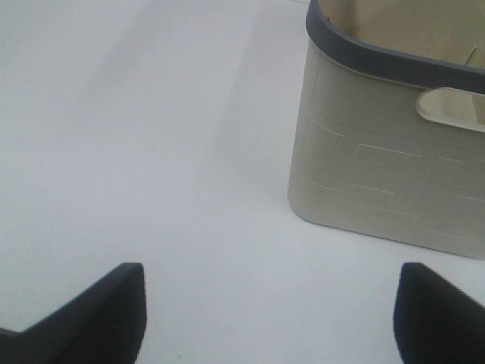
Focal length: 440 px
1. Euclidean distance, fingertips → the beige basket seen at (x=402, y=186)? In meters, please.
0.270 m.
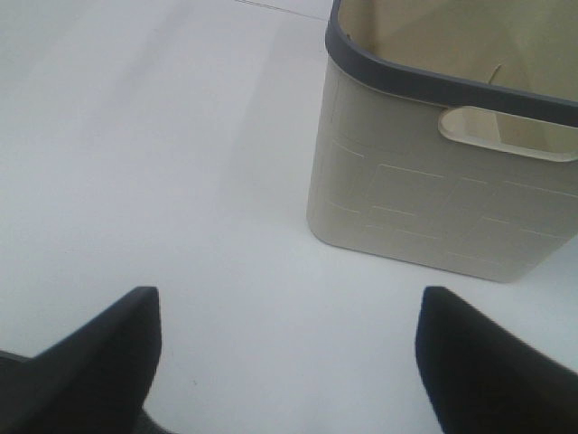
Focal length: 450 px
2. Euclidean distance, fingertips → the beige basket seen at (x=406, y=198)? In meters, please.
0.260 m.
